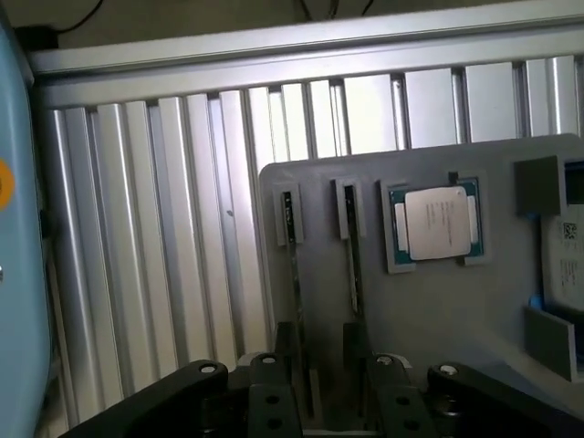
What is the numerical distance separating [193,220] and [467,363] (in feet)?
0.668

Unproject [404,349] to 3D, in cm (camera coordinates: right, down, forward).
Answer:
(7.3, 8.2, 23.2)

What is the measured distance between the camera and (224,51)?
232 millimetres

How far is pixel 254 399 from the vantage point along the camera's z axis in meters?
0.085

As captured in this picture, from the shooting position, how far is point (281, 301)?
0.763 ft

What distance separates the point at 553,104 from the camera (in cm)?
23.3

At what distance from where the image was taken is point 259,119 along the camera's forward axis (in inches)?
9.29

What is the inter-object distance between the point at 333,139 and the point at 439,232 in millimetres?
88

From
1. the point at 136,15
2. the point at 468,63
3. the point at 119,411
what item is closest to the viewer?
the point at 119,411

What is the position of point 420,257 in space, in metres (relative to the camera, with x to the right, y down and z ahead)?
(0.078, 0.021, 0.216)

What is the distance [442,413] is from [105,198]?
0.758 ft

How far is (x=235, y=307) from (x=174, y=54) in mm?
172

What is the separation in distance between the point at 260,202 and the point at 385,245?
0.280 feet

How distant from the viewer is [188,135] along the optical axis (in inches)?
9.39

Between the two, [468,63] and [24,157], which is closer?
[24,157]

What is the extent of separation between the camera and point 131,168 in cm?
24.0

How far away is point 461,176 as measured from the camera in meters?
0.216

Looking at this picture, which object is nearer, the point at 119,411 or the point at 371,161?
the point at 119,411

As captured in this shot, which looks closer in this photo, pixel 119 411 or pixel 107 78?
pixel 119 411

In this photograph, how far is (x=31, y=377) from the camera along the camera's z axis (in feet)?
0.663

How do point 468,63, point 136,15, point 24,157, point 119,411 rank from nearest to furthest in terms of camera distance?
point 119,411 < point 24,157 < point 468,63 < point 136,15

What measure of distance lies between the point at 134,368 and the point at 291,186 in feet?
0.545

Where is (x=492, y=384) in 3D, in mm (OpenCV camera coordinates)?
(51, 41, 91)
